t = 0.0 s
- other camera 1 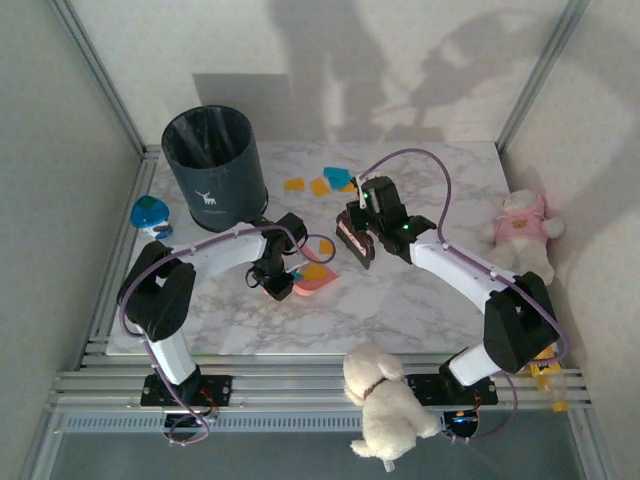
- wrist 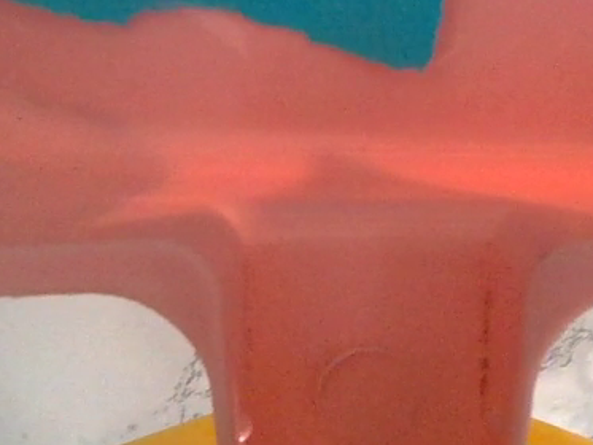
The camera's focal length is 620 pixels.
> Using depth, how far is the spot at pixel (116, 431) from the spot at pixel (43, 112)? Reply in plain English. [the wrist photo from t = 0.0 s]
The actual distance between the spot at pixel (116, 431) and the spot at pixel (43, 112) is close to 3.2 inches.
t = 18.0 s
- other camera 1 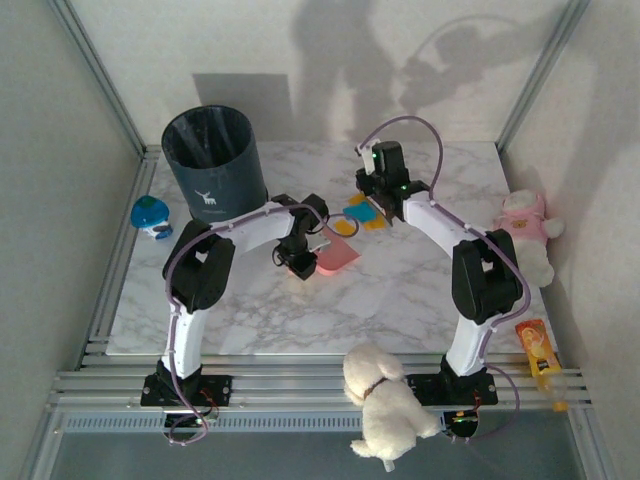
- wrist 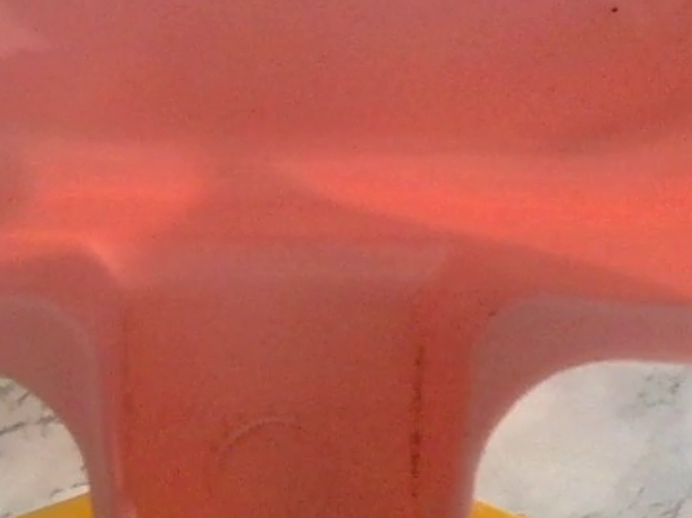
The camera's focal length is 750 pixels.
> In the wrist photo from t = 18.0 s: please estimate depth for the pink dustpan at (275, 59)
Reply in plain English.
By my estimate, the pink dustpan at (275, 59) is 2.9 inches from the camera.
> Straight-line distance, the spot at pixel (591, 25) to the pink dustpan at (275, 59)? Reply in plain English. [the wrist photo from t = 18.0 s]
A straight line from the spot at pixel (591, 25) to the pink dustpan at (275, 59) would be 1.3 inches long.
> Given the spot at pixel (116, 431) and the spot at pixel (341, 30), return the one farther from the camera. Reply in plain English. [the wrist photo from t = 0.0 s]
Ranking the spot at pixel (116, 431) and the spot at pixel (341, 30) by depth, the farther comes out as the spot at pixel (116, 431).
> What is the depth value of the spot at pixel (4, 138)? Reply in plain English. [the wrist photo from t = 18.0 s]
The spot at pixel (4, 138) appears at a camera distance of 2.8 inches.
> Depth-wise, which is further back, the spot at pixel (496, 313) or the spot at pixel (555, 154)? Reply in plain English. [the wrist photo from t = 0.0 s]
Between the spot at pixel (496, 313) and the spot at pixel (555, 154), the object deeper in the scene is the spot at pixel (555, 154).
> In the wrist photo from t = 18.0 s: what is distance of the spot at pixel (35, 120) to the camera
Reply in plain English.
The distance between the lens and the spot at pixel (35, 120) is 2.8 inches.
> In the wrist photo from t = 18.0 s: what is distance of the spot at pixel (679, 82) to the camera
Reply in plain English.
The camera depth at the spot at pixel (679, 82) is 3.1 inches.
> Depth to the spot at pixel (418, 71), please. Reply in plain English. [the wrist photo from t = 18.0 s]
The estimated depth of the spot at pixel (418, 71) from the camera is 3.0 inches.
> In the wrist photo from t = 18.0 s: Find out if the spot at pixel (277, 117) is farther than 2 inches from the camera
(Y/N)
Y
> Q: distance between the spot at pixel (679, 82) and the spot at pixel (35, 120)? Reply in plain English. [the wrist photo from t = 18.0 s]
The spot at pixel (679, 82) and the spot at pixel (35, 120) sit about 2.6 inches from each other.
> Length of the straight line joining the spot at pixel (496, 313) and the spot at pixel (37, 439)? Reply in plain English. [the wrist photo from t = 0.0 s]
A string stretched from the spot at pixel (496, 313) to the spot at pixel (37, 439) would measure 4.9 inches.
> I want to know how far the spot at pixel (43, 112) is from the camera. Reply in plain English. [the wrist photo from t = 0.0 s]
The distance from the camera to the spot at pixel (43, 112) is 3.3 inches.
